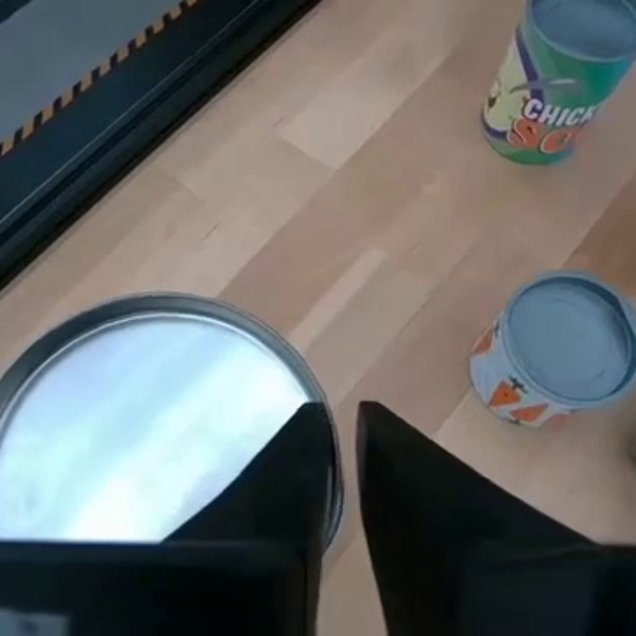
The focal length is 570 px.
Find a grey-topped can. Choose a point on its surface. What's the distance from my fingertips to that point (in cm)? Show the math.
Where the fingertips would meet: at (337, 424), depth ≈ 11.0 cm
Grey-topped can: at (559, 352), depth ≈ 26.4 cm
Ahead = object depth − fingertip depth = 26.4 − 11.0 = 15.4 cm
Right of the fingertips ≈ 11.7 cm
Down from the fingertips ≈ -0.6 cm
Distance = √(ahead² + right² + down²) = √(15.4² + 11.7² + (-0.6)²) = 19.3 cm
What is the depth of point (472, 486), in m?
0.071
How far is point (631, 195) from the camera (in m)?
0.351
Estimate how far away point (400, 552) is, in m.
0.076
